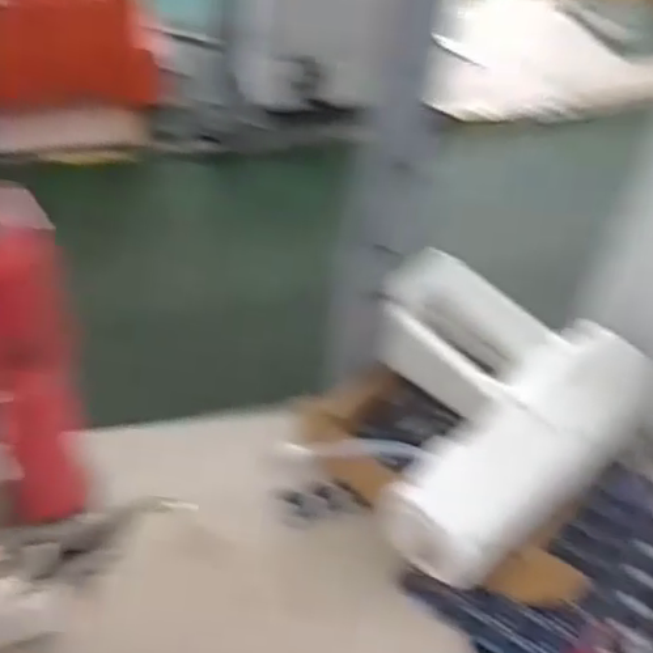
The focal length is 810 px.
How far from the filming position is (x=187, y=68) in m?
1.055

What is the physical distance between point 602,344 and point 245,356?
0.440 metres

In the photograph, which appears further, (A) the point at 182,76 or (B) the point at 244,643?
(A) the point at 182,76

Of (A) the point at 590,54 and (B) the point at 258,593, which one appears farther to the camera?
(A) the point at 590,54

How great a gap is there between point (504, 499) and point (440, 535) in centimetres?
4.8

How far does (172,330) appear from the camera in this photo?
885 mm

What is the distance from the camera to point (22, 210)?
9.34 inches

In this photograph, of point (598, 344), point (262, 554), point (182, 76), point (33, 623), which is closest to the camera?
point (33, 623)

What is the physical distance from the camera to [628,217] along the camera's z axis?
1.920ft

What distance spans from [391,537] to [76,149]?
59.2cm

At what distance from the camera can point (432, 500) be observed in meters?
0.481

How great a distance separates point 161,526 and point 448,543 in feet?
0.563

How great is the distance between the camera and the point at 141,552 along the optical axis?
47.2 cm

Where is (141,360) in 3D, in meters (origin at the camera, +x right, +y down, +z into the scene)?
(-0.201, 0.037, 0.869)

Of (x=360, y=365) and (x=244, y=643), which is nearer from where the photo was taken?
(x=244, y=643)

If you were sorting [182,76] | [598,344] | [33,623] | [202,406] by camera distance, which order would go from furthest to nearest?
1. [182,76]
2. [202,406]
3. [598,344]
4. [33,623]

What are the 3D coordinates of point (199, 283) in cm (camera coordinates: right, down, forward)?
(-14.2, -4.8, 90.0)

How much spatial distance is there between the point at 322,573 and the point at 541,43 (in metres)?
0.907

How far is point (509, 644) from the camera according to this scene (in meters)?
0.523

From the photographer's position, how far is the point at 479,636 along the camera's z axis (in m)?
0.527

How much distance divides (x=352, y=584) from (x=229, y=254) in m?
0.497

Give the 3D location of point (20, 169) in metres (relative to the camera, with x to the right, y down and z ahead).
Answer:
(-0.310, -0.159, 0.812)

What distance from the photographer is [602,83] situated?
3.608 ft
